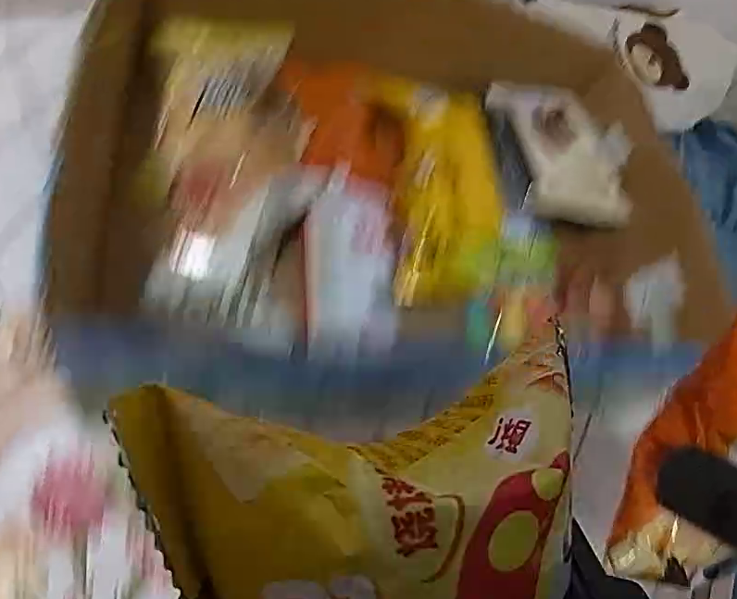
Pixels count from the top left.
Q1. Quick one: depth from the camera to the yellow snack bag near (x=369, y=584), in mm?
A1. about 68 mm

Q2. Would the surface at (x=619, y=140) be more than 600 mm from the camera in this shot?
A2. nope

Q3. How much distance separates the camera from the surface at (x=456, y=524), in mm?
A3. about 70 mm

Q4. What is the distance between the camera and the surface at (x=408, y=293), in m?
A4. about 0.301 m

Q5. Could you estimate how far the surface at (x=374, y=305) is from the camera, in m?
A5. about 0.289 m

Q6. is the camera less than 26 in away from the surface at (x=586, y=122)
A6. yep

